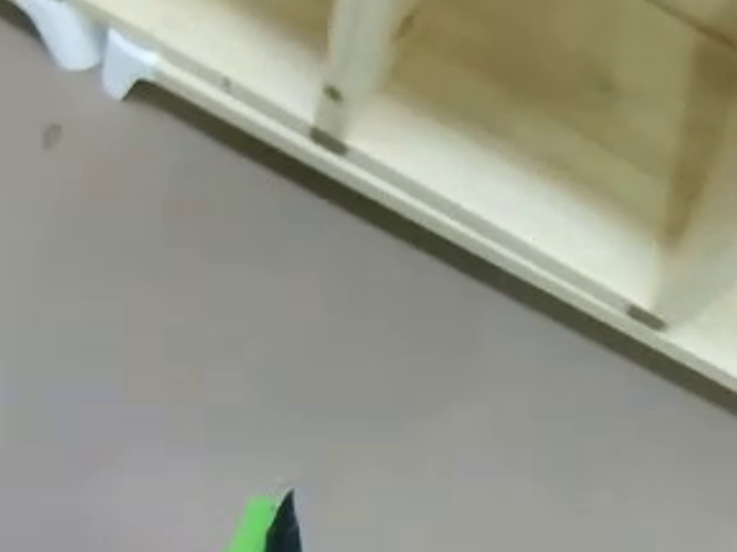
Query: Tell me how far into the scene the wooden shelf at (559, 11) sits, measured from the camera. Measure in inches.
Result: 20.3
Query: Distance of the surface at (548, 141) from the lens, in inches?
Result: 19.1
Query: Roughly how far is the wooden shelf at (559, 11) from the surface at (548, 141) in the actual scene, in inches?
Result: 3.5
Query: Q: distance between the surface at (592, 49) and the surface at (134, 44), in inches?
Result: 10.2
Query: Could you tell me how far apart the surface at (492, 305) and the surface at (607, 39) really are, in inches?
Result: 6.6
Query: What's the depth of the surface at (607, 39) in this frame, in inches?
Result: 20.2
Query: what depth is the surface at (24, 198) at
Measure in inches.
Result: 20.0
